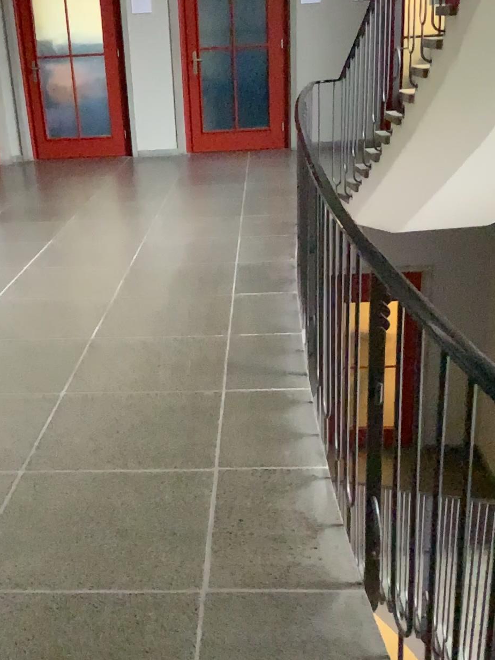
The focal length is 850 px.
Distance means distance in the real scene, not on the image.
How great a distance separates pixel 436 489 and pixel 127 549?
1.05m

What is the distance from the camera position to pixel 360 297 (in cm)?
241

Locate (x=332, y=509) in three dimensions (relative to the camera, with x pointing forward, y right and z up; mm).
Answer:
(2669, 266, -563)

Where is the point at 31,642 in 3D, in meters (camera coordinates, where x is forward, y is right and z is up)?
(2.10, -0.54, -0.79)

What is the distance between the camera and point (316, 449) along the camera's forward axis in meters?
3.06

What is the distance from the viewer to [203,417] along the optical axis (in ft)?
10.9

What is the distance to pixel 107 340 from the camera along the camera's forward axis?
4.13 metres

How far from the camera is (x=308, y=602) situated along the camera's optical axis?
2250 millimetres

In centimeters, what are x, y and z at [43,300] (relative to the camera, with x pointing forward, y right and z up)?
(473, -114, 16)

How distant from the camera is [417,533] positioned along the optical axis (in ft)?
6.34

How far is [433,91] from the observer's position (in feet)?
15.3

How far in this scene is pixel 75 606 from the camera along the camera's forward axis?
224 cm

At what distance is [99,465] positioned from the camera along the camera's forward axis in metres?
2.98
